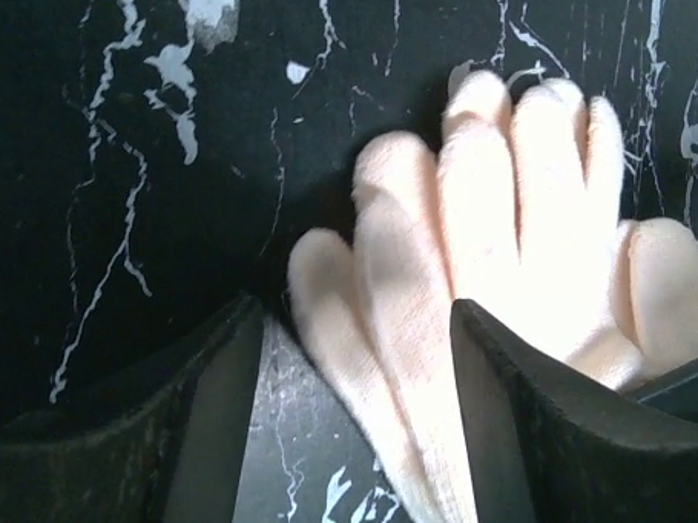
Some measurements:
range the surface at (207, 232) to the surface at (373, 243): 0.04 m
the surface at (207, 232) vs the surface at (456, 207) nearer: The surface at (207, 232)
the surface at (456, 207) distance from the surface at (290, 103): 0.05 m
